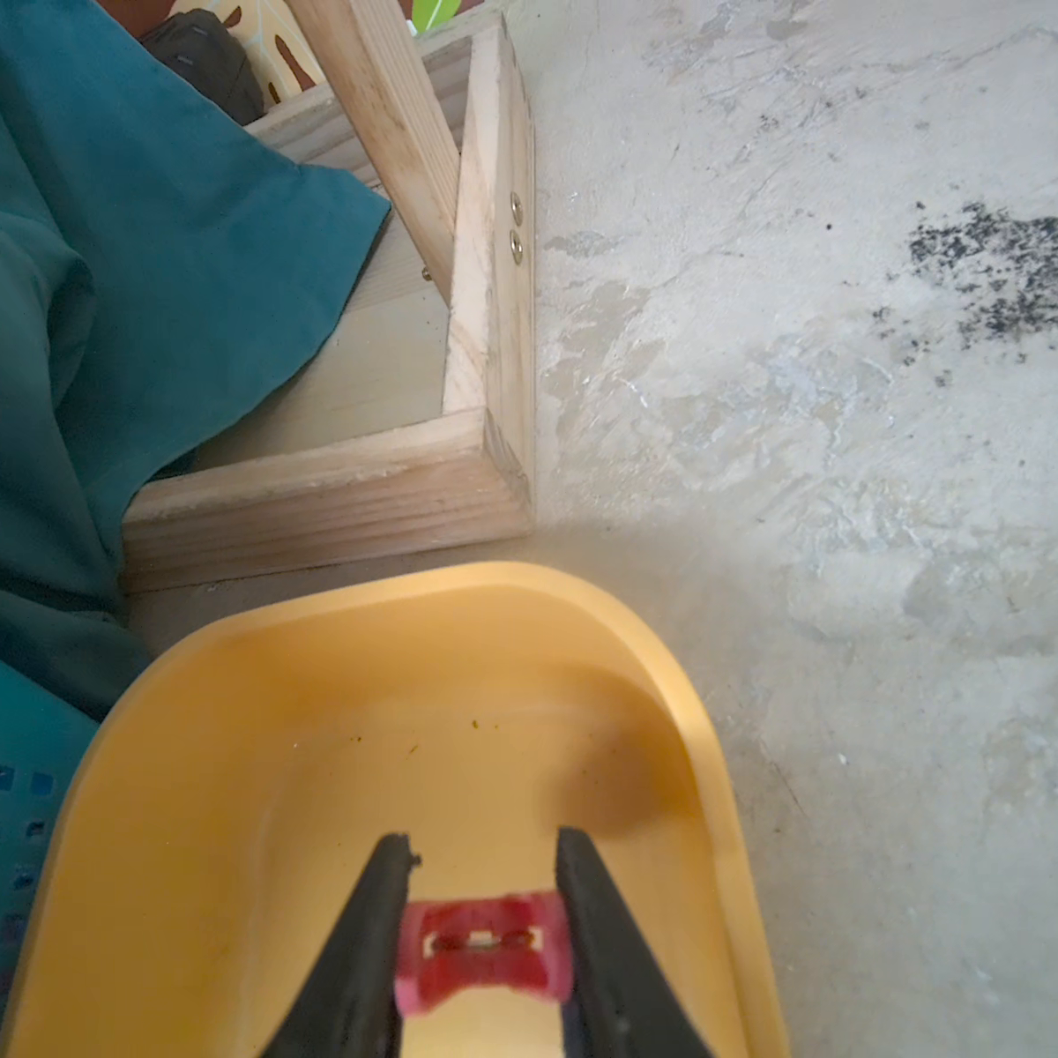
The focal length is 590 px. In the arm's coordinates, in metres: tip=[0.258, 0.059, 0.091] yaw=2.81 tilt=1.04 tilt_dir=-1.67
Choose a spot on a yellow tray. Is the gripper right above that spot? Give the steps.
Yellow tray: pixel (276, 733)
Spot straight below the gripper: (591, 881)
Gap right in the image ≈ -0.095 m
Gap up in the image ≈ 0.038 m
Image right, in the arm's axes = (cos(yaw), sin(yaw)) = (cos(2.81), sin(2.81)) = (-0.946, 0.326)
Image up, in the arm's axes = (-sin(yaw), cos(yaw)) = (-0.326, -0.946)
Move = gap right × image right + gap up × image up = -0.095 × (-0.946, 0.326) + 0.038 × (-0.326, -0.946) = (0.077, -0.067) m
Target = tip + move = (0.258, 0.059) + (0.077, -0.067) = (0.335, -0.008) m
Distance to move = √(0.077² + (-0.067)²) = 0.102 m
Lined up (within 0.02 m)? 0.102 ≥ 0.02, so no
